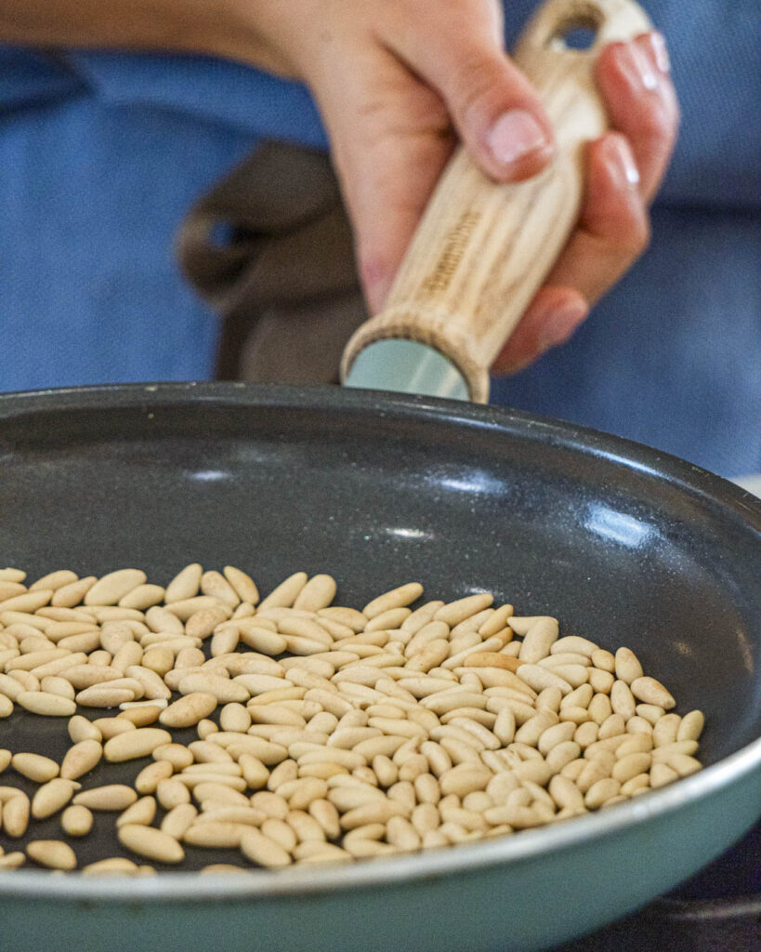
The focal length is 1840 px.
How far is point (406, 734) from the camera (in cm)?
36.8
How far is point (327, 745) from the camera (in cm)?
36.7
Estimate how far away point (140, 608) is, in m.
0.417
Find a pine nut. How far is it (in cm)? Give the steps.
Position in the image: (135, 744)
Opposite edges: (103, 753), (170, 734)
Apparent size = √((170 − 103)² + (753 − 734)²) = 70 px
Actual size ≈ 1.4 cm
Distance = focal length × actual size / apparent size = 1840 × 1.4 / 70 = 36.8 cm
